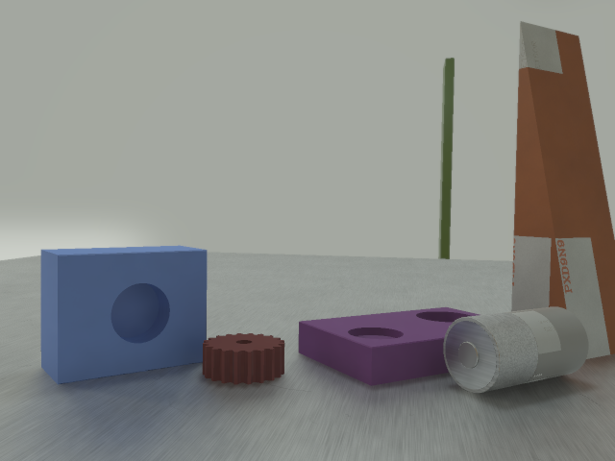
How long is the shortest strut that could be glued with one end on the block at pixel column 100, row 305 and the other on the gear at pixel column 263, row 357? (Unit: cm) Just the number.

0.8

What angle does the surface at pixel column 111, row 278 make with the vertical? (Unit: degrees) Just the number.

0

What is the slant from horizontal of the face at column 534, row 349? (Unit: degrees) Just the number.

78

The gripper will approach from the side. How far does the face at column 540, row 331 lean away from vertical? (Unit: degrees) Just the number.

37

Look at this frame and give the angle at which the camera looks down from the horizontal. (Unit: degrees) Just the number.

2

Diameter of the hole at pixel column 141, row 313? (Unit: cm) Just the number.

2.9

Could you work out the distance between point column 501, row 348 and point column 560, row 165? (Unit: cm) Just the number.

14.2

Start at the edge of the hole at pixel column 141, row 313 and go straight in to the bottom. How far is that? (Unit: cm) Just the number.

1.4

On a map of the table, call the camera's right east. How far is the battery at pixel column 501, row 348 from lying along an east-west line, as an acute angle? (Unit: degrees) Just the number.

31

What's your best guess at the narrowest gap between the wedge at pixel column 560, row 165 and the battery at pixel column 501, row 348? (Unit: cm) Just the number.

2.9

